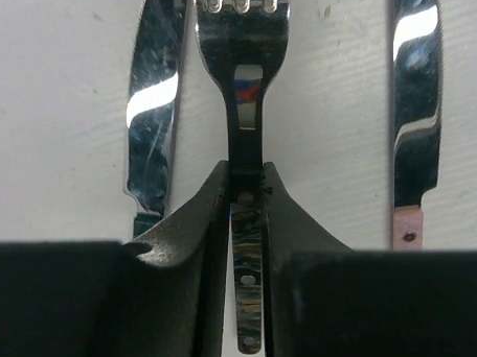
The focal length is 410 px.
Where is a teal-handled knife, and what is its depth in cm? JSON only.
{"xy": [157, 78], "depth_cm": 14.5}
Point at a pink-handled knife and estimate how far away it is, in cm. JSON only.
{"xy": [416, 57], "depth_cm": 14.1}
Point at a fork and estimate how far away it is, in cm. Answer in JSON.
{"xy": [242, 26], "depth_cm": 12.8}
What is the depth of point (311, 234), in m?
0.08
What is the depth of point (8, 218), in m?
0.17
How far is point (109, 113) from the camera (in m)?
0.15
